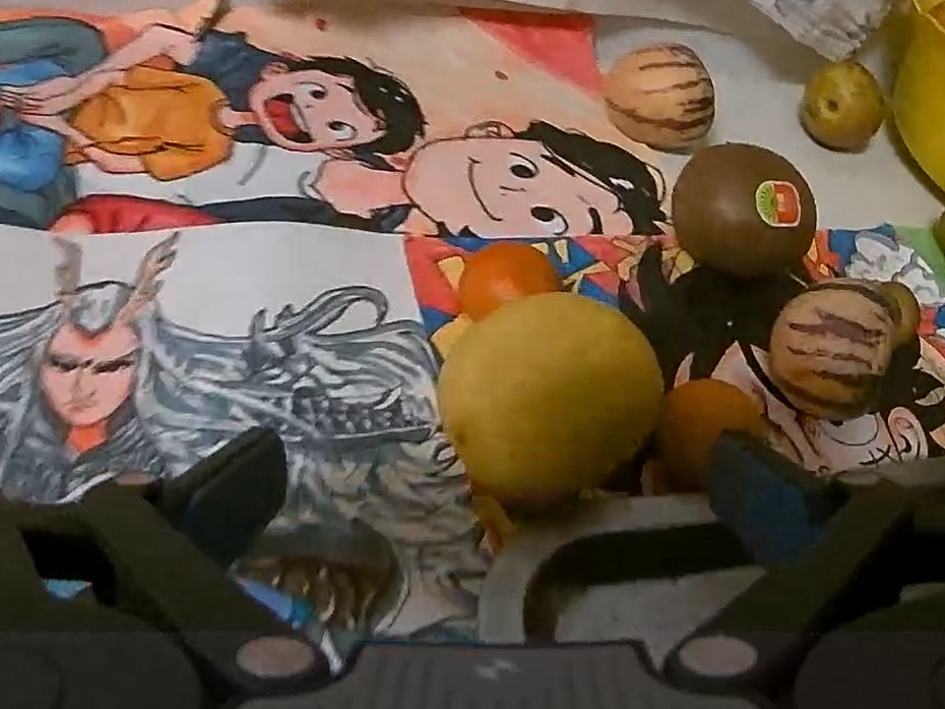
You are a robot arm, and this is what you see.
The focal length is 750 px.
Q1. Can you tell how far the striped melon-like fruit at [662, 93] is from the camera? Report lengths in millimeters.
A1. Maybe 340 mm.

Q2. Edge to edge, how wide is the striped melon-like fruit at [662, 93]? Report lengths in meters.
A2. 0.054 m, roughly.

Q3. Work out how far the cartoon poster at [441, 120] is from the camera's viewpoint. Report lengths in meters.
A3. Looks like 0.342 m.

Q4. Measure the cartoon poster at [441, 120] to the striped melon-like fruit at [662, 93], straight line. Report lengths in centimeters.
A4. Looks like 10.3 cm.

